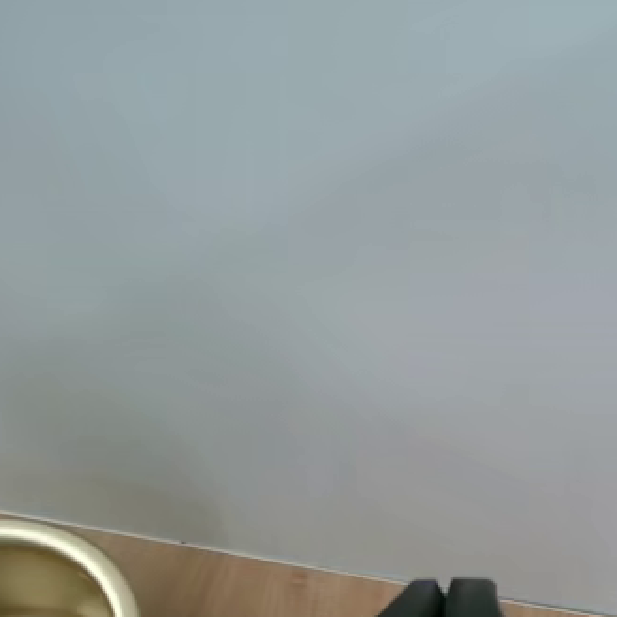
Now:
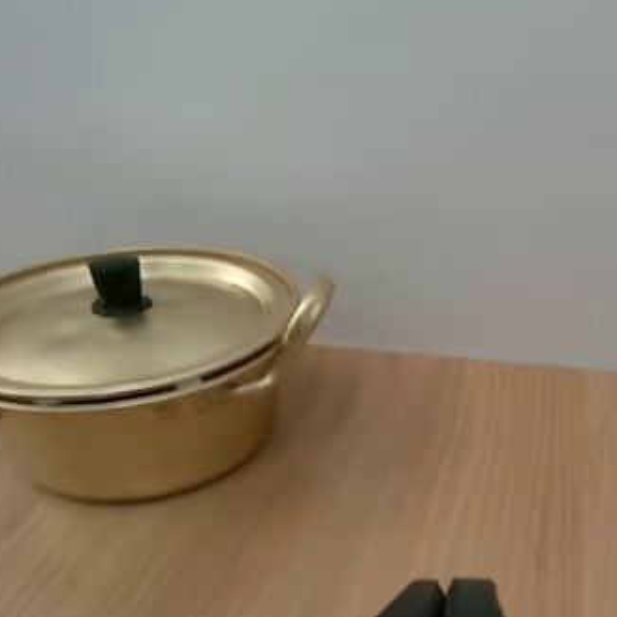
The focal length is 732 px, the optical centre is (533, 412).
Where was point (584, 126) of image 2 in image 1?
[531, 429]
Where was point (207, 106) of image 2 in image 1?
[31, 354]
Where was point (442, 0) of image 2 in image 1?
[329, 291]
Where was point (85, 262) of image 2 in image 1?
out of view
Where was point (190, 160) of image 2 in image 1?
[25, 397]
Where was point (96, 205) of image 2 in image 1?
out of view
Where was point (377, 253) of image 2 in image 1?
[276, 499]
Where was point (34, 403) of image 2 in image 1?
out of view
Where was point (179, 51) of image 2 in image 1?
out of view
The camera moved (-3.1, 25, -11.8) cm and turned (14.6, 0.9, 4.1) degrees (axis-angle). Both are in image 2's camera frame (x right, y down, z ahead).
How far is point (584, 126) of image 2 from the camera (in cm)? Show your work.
Same point in image 1: (531, 429)
Lens distortion: small
Corrected for the turn = (531, 429) rotated by (-14.6, -0.9, -4.1) degrees = (527, 621)
Parallax in y = 621 - 126 = 495 px
Pixels from centre = 621 - 412 = 209 px
Depth = (focal length · move down - pixels from centre · move ahead) / parallax = (732 · 25 - 209 · (-11.8)) / 495 = (18300 - (-2466.2)) / 495 = 20766.2 / 495 = 42.0 cm
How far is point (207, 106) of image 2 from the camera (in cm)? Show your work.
Same point in image 1: (31, 354)
Lens distortion: too large to triangulate
Estimated depth ≈ 42.5 cm
